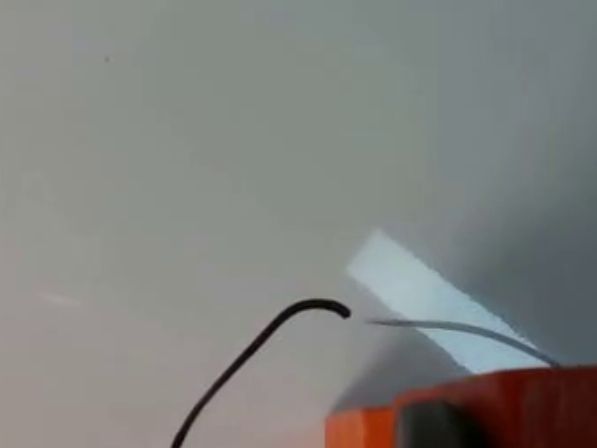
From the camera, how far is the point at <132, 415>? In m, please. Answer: 0.227 m
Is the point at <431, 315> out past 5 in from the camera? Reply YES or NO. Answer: YES
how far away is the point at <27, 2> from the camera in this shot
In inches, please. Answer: 9.6 in
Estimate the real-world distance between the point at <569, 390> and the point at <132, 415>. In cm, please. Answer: 12.8 cm
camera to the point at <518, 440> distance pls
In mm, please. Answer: 116 mm
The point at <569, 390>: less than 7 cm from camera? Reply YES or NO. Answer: NO
